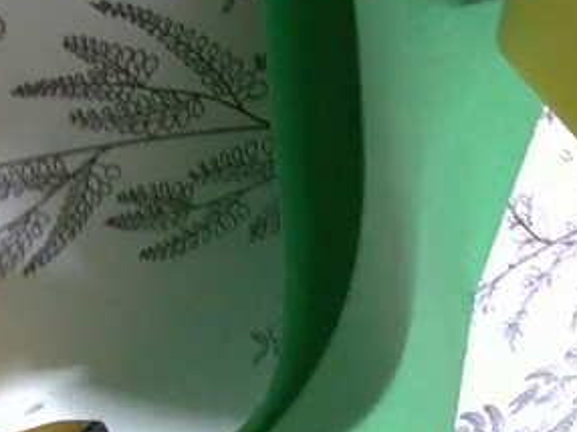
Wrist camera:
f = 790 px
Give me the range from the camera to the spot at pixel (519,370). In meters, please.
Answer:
0.197 m
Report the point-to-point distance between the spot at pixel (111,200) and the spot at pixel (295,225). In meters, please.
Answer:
0.030 m
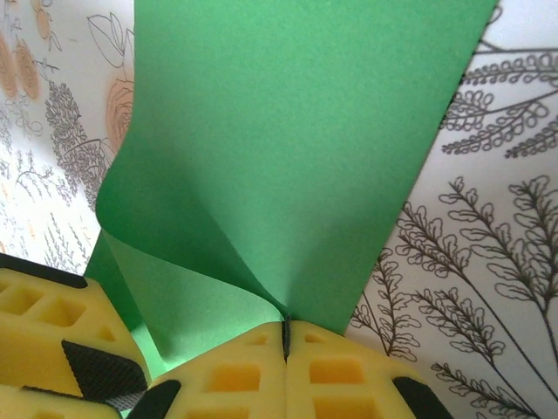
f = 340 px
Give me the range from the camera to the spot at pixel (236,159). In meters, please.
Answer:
0.089 m
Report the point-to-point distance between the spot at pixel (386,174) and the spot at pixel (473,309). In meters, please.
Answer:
0.030 m
